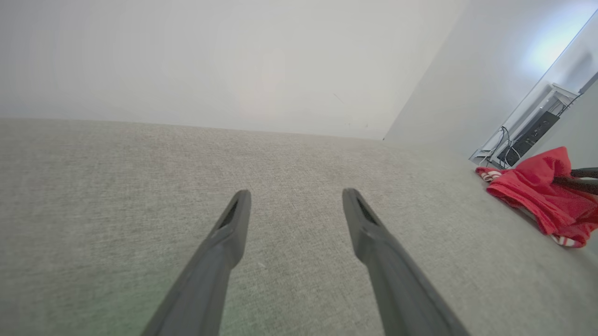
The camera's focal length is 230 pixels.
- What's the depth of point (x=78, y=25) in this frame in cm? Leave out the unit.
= 25.7
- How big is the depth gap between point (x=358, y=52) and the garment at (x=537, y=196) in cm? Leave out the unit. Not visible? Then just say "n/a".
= 11.9
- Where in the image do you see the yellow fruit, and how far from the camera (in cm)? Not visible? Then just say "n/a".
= n/a
